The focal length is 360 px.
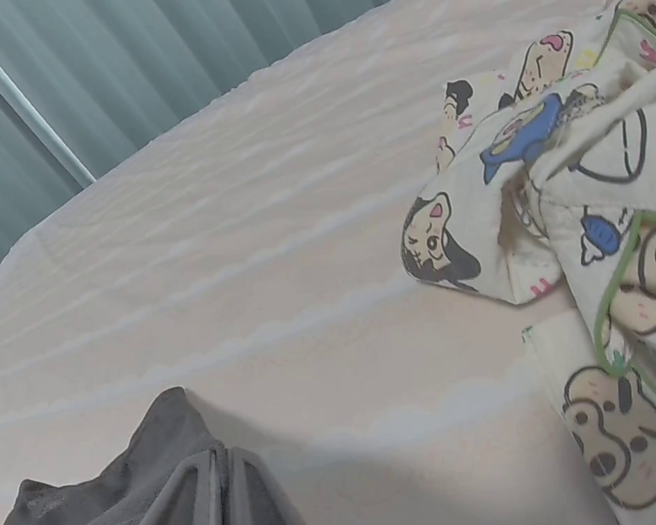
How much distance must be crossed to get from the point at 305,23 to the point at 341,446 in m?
1.30

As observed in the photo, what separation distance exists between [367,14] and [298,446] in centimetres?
93.2

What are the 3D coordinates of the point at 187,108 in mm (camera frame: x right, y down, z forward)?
(-483, -567, 1180)

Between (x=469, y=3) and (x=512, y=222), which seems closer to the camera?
(x=512, y=222)

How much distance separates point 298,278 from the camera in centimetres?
23.6

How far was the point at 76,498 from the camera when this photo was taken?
133mm

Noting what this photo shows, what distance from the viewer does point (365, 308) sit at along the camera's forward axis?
19.6 cm

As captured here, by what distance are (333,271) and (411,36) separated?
0.46m

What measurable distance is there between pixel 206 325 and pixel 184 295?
0.05 m

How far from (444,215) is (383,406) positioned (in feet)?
0.28

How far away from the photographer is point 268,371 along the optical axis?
18.8cm

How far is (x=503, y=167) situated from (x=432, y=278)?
0.06m

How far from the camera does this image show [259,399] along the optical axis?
0.580ft

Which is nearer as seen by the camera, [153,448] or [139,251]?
[153,448]

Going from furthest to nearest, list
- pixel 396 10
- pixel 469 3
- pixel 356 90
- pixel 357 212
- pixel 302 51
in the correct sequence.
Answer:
pixel 302 51, pixel 396 10, pixel 469 3, pixel 356 90, pixel 357 212

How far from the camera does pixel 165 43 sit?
1026mm

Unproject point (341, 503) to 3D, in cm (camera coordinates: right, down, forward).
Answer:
(1.0, 9.2, 12.7)

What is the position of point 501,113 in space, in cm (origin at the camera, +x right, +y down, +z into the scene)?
(8.8, -7.1, 17.2)

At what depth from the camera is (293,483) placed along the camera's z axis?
0.14 meters

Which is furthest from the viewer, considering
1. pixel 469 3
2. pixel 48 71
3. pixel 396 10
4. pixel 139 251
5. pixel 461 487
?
pixel 48 71

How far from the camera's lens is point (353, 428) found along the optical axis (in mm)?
150

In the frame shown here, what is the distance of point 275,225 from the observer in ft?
0.96

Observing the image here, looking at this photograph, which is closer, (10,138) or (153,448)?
(153,448)
